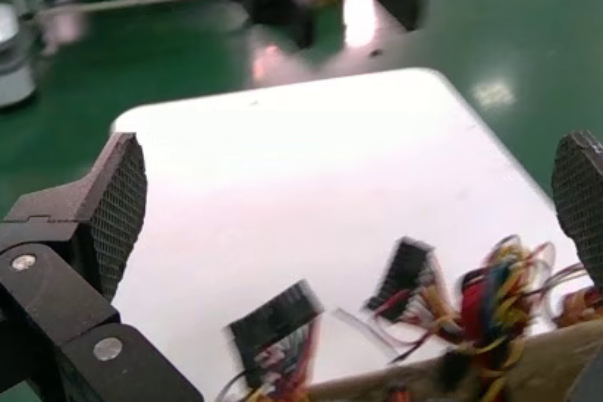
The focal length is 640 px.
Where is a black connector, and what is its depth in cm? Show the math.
Location: (411, 260)
Edge pixels: (380, 316), (421, 242)
Apparent size = √((421 - 380)² + (316 - 242)²) = 85 px
Real size ≈ 5.2 cm
Distance = focal length · real size / apparent size = 640 · 5.2 / 85 = 39.2 cm
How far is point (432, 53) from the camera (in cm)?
276.2
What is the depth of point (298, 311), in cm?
35.4
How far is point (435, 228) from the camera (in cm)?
82.2
